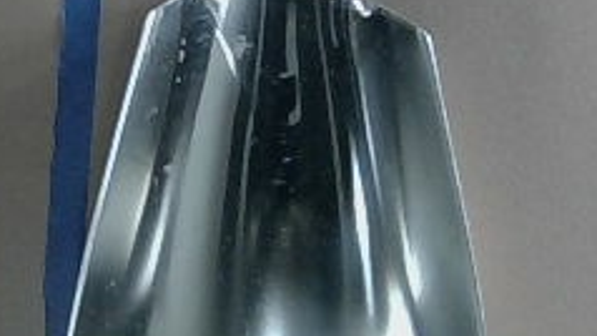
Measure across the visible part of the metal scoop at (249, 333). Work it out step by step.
Physical span ~ 10.3 cm
Opposite edges: (68, 333), (482, 333)
Span in pixels = 482 - 68 = 414 px
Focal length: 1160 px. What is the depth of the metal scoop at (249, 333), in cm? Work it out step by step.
Distance = focal length * physical span / span in pixels = 1160 * 10.3 / 414 = 28.9 cm
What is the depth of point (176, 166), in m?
0.28
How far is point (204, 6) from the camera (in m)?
0.29
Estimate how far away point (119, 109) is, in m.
0.30
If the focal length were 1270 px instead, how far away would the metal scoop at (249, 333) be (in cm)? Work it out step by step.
Distance = focal length * physical span / span in pixels = 1270 * 10.3 / 414 = 31.6 cm
